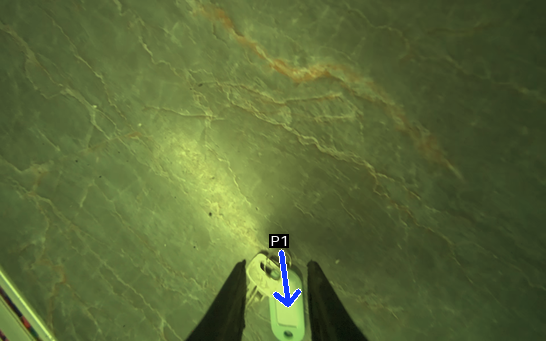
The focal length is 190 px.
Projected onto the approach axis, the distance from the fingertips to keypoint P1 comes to 1.0 cm.
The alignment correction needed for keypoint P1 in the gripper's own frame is 0.9 cm to the right and 4.3 cm down.
